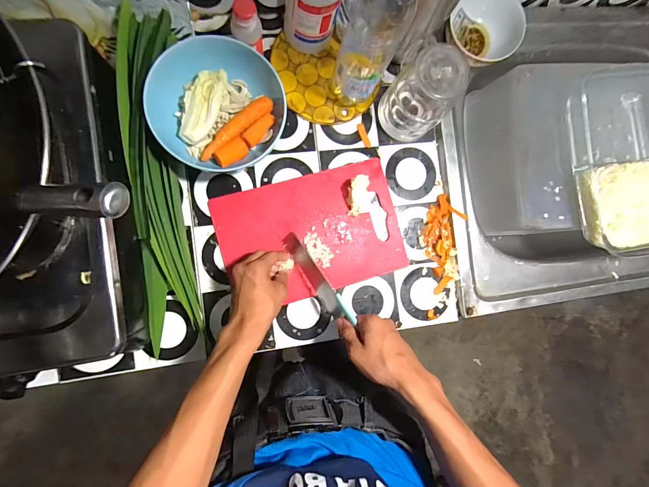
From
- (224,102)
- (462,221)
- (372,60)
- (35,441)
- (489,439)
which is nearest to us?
(372,60)

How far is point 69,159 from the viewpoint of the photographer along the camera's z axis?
0.347 metres

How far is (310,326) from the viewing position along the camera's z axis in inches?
19.47

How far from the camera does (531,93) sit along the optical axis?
0.492 m

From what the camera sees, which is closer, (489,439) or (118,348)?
(118,348)

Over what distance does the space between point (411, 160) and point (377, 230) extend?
12.7 centimetres

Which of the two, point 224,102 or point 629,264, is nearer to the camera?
point 224,102

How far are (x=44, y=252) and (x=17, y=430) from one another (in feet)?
4.053

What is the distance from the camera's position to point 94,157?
351 mm

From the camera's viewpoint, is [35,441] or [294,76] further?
[35,441]

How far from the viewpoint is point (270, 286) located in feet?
1.330

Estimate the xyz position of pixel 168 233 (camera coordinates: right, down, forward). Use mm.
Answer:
(-218, -14, 446)

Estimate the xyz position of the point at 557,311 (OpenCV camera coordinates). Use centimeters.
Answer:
(102.9, 30.0, 141.4)

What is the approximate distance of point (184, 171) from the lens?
46.7cm

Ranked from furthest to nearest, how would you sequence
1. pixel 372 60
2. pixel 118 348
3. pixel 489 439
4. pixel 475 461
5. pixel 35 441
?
pixel 489 439
pixel 35 441
pixel 372 60
pixel 118 348
pixel 475 461

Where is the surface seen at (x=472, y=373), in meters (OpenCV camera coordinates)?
(0.627, 0.550, 1.354)

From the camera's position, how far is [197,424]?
0.309 metres

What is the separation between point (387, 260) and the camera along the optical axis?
507mm

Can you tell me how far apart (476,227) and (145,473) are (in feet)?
1.702

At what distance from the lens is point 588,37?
537 mm

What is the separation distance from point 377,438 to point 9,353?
1.568ft

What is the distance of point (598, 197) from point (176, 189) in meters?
0.607

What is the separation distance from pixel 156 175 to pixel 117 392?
1.170 metres
